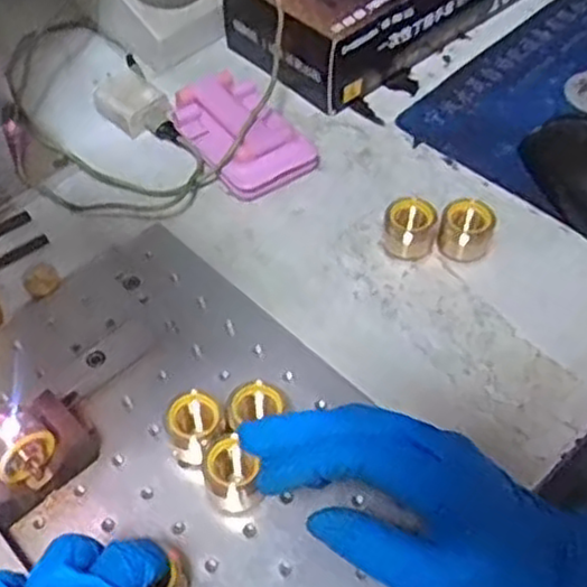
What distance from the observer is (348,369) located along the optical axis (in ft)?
1.50

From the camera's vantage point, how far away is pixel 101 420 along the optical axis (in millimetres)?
427

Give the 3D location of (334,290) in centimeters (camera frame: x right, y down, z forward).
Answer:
(2.4, -0.2, 49.1)

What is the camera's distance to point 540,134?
555 mm

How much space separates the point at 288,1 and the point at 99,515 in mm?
367

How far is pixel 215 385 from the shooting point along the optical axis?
44.3 cm

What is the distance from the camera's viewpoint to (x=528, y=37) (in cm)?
63.5

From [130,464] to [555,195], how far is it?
315mm

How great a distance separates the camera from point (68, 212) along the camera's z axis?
52.5cm

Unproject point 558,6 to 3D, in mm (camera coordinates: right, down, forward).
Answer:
(208, -229, 662)

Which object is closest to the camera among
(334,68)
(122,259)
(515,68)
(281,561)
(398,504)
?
(398,504)

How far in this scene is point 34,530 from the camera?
0.39 meters

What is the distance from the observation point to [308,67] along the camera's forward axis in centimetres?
56.9

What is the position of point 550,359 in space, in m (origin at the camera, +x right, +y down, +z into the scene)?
(0.142, 0.036, 0.465)

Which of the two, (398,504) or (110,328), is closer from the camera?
(398,504)

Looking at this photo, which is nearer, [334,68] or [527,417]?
[527,417]

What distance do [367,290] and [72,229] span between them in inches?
7.72

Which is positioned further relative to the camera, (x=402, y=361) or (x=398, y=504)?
(x=402, y=361)

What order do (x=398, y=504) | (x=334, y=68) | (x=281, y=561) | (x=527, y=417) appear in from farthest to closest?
(x=334, y=68) → (x=527, y=417) → (x=281, y=561) → (x=398, y=504)

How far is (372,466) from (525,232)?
9.34 inches

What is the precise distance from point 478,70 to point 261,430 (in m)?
0.38

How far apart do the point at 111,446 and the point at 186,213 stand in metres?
0.17

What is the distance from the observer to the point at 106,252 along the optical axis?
0.50 meters
